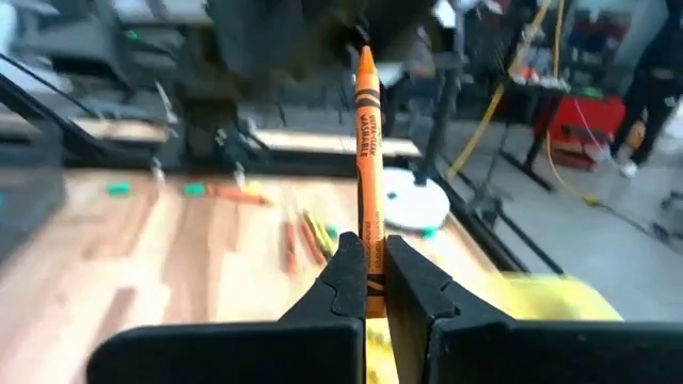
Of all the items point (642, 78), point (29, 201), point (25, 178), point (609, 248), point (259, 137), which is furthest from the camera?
point (642, 78)

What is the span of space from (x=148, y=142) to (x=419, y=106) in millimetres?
3014

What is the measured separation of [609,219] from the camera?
98.54 inches

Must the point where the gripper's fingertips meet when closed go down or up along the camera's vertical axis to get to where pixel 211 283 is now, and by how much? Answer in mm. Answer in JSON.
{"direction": "down", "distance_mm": 70}

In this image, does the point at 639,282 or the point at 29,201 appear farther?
the point at 639,282

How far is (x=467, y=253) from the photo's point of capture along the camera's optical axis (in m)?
0.438

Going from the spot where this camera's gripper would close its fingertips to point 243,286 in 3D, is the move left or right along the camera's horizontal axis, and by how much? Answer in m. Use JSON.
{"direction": "left", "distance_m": 0.111}

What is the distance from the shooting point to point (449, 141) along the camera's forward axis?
3.289 metres

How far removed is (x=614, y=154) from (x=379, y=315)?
4413 mm

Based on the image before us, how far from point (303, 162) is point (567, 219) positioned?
2.450 metres

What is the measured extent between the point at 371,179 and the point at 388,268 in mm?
29

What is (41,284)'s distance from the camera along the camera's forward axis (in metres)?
0.298

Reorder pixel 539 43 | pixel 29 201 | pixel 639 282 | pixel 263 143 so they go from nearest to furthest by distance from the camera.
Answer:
1. pixel 29 201
2. pixel 263 143
3. pixel 639 282
4. pixel 539 43

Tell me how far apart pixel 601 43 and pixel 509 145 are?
1534mm

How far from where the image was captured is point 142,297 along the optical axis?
304 mm

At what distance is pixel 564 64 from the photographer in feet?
12.239

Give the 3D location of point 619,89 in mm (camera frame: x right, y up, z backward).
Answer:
(3025, 1143, -3817)

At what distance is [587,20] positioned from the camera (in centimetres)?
353.1

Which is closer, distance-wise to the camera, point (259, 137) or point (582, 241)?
point (259, 137)

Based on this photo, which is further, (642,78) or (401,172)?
(642,78)

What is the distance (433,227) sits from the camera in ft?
1.517

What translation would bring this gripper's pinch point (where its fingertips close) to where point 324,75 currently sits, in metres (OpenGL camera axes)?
(-0.023, 0.082, -0.079)

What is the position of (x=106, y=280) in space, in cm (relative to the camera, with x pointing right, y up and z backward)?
(-22.2, -8.1, -31.4)

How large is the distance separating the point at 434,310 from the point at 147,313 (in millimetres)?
306

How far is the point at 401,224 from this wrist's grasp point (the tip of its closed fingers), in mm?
348

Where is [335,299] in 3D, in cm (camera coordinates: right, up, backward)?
(-0.2, -2.0, -6.5)

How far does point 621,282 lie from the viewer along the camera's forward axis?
1.866 meters
